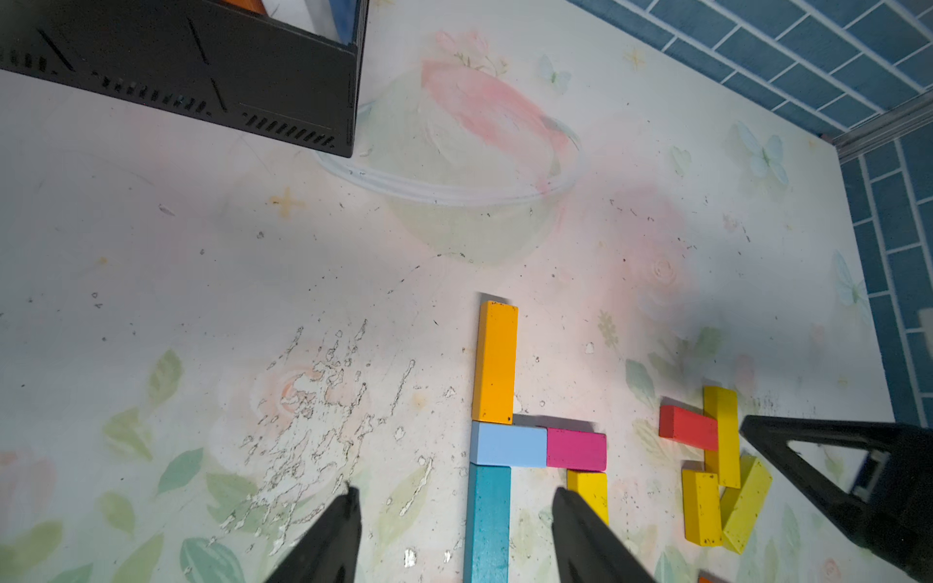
How far does the teal block @ (490, 478) sit from the gripper fingertips (mm)?
Roughly 164 millimeters.
side-to-side offset of the light blue block @ (513, 446) from fingertips
Give it in mm.
42 millimeters right.
The long amber-yellow block @ (497, 341): still ahead of the fingertips after they advance 90 millimeters in the direction they face?
Yes.
Would the gripper still be short of the light blue block @ (513, 446) after advancing 230 millimeters in the direction it points?
No.
sideways move needed to align with the long amber-yellow block @ (497, 341) (mm)?
31 millimeters right.
